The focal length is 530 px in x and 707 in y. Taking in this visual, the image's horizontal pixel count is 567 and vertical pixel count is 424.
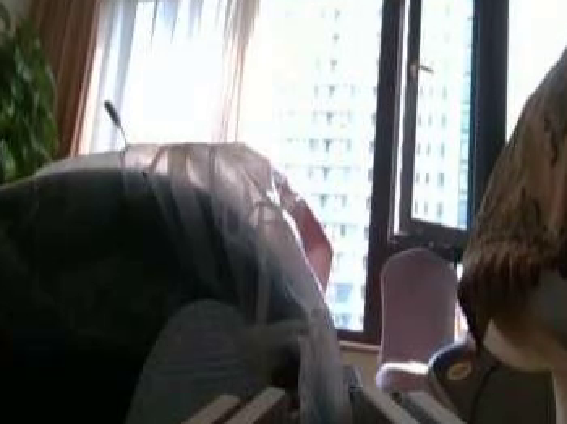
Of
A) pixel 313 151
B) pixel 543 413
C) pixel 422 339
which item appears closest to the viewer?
pixel 543 413

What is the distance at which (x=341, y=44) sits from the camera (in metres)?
3.338

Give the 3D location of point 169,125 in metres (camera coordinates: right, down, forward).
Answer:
(-0.709, -0.401, 3.250)

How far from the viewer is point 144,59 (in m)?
3.504

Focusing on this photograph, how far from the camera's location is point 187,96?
3.344 metres

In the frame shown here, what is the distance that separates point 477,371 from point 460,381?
6.2cm

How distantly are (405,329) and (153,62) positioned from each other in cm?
207.5

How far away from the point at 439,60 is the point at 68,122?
7.734 feet

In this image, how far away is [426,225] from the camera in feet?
9.399

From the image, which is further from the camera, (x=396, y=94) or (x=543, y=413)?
(x=396, y=94)

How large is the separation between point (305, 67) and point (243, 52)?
1.359 feet

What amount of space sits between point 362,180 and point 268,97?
74.3cm

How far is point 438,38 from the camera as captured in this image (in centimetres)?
302.9

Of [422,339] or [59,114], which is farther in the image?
[59,114]

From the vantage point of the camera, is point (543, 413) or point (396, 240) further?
point (396, 240)

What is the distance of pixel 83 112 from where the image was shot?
3.468 meters

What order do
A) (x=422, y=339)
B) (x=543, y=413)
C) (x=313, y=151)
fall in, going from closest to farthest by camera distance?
(x=543, y=413)
(x=422, y=339)
(x=313, y=151)

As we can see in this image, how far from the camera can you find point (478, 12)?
308.5cm

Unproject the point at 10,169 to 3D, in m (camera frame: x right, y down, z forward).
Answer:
(-1.389, -0.163, 2.649)

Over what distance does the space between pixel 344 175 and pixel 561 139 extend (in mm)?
2875

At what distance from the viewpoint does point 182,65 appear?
3403mm

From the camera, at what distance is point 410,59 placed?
2.866 m

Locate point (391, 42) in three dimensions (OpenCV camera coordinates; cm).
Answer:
(65.8, -77.8, 323.4)
